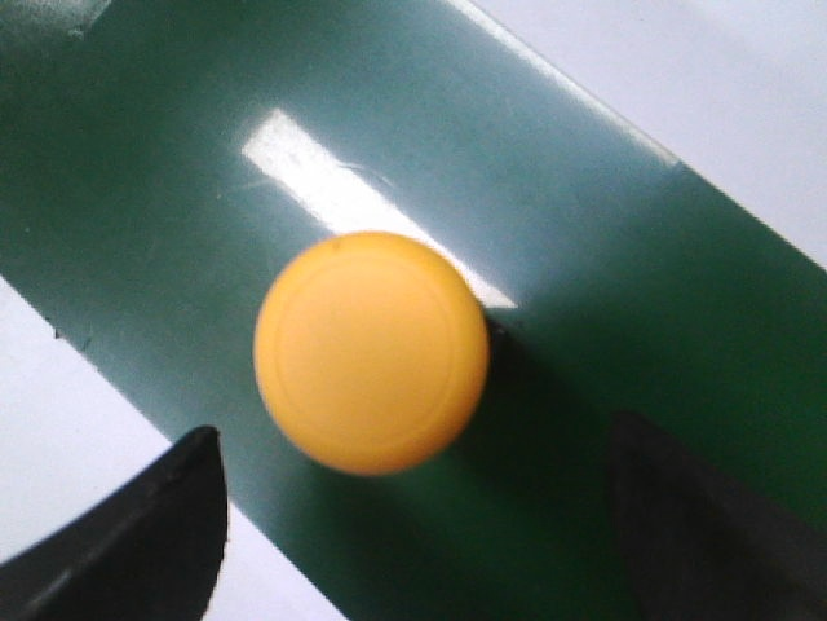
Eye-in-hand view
### What translation of the gripper, in its own frame, lands the fingertips on the yellow button seen at <371, 349>? I need it in mm. Digits only. Use signs: + is right and down and forward.
(-9, -28, -8)

